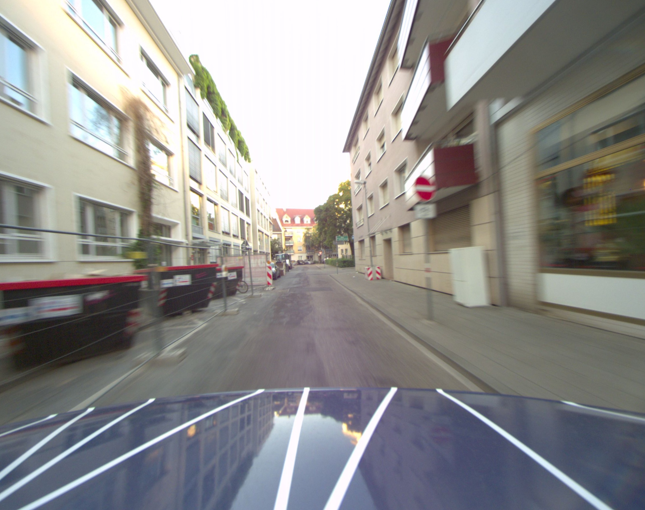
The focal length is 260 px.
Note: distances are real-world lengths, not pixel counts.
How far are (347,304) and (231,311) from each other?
4.08 metres

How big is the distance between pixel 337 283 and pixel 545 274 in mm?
12017

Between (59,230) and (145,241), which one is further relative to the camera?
(145,241)

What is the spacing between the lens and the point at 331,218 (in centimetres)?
3862

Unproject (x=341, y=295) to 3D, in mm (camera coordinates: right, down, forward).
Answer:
(802, 1795, 11561)

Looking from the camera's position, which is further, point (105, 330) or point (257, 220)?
point (257, 220)

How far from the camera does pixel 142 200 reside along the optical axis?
34.9ft

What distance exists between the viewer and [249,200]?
3333 centimetres

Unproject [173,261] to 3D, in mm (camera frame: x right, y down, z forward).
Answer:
(-8372, 372, 13959)

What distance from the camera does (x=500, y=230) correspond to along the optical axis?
622 centimetres

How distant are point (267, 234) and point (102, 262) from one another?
129 feet

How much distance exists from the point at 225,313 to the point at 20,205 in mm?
6507

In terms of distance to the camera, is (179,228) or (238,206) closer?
(179,228)

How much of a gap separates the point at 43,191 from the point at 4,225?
1682mm

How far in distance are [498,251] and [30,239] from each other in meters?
12.2

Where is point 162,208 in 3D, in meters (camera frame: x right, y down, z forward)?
(-8.06, -2.33, 12.48)

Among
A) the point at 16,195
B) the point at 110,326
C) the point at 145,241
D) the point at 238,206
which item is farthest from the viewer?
the point at 238,206

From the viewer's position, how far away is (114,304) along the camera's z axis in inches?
161

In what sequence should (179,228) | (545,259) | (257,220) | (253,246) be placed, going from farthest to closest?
(257,220) > (253,246) > (179,228) > (545,259)

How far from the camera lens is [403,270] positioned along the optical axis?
40.7 feet

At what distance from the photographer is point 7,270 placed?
5715 mm

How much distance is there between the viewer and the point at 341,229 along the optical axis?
3891cm

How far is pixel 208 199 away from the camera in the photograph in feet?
61.9
